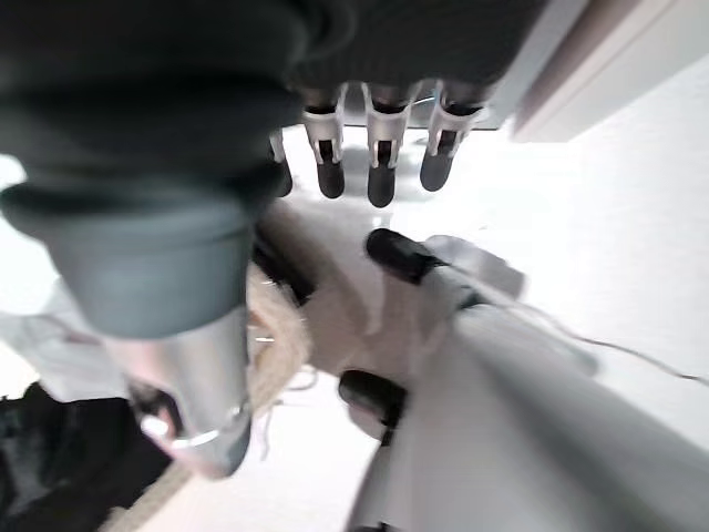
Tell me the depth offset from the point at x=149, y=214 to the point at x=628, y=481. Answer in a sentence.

The point at x=628, y=481 is farther by 0.040 meters.

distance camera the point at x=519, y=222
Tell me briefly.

0.574 meters, roughly.

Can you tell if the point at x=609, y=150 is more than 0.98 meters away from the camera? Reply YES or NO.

NO

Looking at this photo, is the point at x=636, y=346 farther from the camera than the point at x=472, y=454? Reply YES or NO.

YES

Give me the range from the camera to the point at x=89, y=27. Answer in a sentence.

I'd estimate 0.038 meters.

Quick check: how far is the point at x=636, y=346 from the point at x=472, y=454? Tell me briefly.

Somewhere around 0.633 meters.

